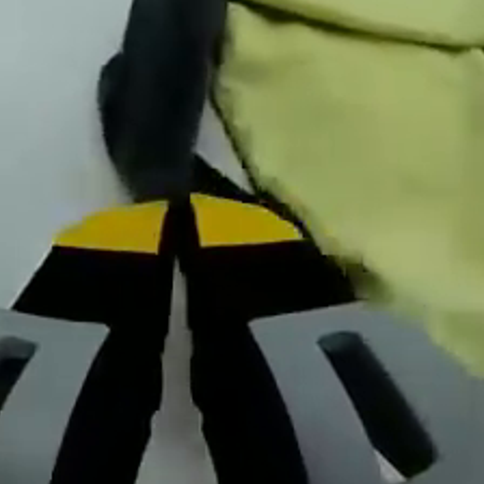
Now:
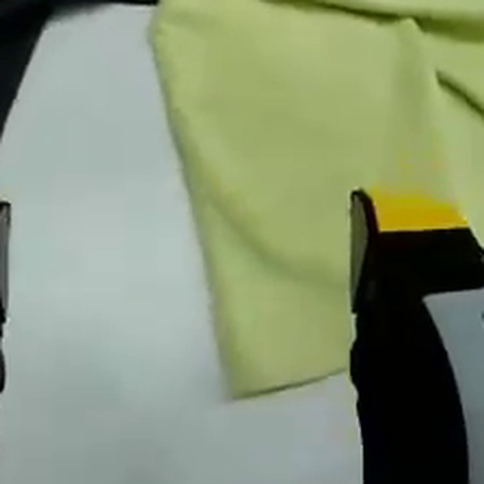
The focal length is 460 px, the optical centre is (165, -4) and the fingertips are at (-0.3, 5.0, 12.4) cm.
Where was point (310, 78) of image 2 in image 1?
[392, 131]
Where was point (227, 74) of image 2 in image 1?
[308, 130]
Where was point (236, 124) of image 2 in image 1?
[328, 192]
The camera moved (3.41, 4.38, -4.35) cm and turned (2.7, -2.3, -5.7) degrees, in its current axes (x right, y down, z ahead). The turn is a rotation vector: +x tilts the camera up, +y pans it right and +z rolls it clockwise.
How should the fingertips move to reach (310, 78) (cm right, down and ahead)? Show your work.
Match in image 1: (392, 131)
Lens distortion: too large to triangulate
Depth: about 24.0 cm
Right of the camera: about 7.9 cm
Down from the camera: about 4.5 cm
From the fingertips = (right, down, depth) - fingertips = (7.9, 4.5, 24.0) - (-0.3, 5.0, 12.4) = (8.2, -0.5, 11.6) cm
Is that point where the fingertips would close? no
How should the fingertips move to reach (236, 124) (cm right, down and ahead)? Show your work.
Match in image 1: (328, 192)
Lens distortion: too large to triangulate
Depth: about 22.0 cm
Right of the camera: about 3.5 cm
Down from the camera: about 6.3 cm
From the fingertips = (right, down, depth) - fingertips = (3.5, 6.3, 22.0) - (-0.3, 5.0, 12.4) = (3.8, 1.3, 9.6) cm
Is that point where the fingertips would close? no
